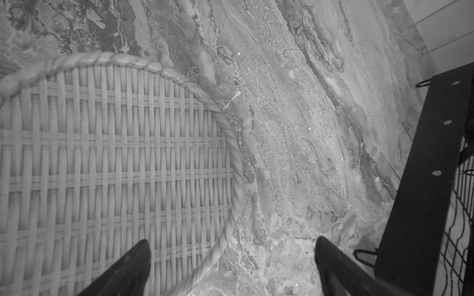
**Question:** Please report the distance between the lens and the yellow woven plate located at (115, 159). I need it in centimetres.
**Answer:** 12.8

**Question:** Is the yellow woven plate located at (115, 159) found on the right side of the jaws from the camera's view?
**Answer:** No

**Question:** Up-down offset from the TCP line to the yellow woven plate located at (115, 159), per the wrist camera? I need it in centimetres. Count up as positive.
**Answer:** +2.6

